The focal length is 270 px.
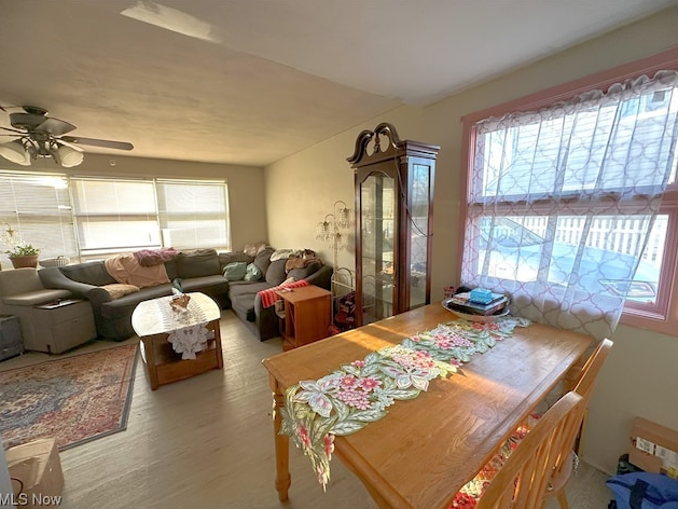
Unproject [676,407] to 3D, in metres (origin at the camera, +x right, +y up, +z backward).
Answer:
(1.52, -0.69, -1.21)

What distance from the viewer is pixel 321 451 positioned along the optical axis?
763 mm

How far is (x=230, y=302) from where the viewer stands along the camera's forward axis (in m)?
4.18

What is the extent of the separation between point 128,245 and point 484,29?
5105mm

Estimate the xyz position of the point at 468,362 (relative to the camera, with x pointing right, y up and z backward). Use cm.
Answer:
(54, -46, -113)

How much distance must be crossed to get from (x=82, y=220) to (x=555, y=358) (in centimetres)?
546

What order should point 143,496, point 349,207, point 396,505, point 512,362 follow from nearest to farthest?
point 396,505 < point 512,362 < point 143,496 < point 349,207

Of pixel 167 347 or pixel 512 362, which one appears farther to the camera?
pixel 167 347

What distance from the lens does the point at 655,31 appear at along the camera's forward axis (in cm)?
117

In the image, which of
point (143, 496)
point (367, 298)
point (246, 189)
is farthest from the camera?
point (246, 189)

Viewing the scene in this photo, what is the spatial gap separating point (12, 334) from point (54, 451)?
2255mm

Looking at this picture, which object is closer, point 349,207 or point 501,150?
point 501,150

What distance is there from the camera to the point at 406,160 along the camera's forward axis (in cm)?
169

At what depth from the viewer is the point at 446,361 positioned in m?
1.13

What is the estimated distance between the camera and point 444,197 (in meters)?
2.02

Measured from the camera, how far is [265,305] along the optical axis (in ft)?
9.77

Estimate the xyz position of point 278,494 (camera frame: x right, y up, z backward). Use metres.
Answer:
(-0.30, -1.20, -1.34)

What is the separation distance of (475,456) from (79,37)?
8.04 ft

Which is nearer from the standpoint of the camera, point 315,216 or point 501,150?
point 501,150

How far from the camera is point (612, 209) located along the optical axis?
4.18 feet

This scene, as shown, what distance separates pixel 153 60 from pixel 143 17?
464mm

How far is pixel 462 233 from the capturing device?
74.1 inches

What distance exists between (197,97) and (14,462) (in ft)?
7.90
